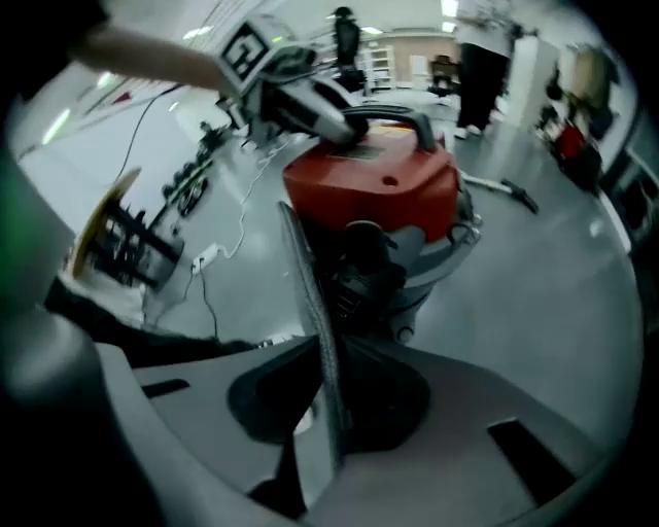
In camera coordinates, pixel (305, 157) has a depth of 175 millimeters.
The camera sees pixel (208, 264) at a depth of 864 millimeters.
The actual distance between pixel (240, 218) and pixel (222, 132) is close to 6044 millimeters.
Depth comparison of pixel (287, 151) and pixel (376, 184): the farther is pixel (287, 151).
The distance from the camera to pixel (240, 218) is 1002 millimeters.
